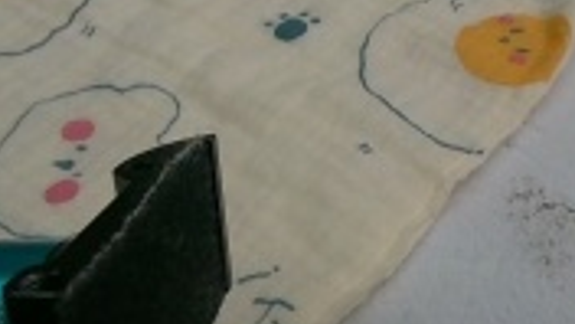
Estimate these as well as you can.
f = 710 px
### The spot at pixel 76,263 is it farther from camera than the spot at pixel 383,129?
No

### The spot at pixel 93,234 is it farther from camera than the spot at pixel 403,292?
No

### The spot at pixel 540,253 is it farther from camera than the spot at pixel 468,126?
No

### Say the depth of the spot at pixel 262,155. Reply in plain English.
The scene depth at the spot at pixel 262,155 is 0.189 m.

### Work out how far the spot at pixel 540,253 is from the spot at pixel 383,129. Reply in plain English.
The direct distance between the spot at pixel 540,253 and the spot at pixel 383,129 works out to 0.054 m.

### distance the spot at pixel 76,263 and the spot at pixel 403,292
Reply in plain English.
A string stretched from the spot at pixel 76,263 to the spot at pixel 403,292 would measure 0.096 m.

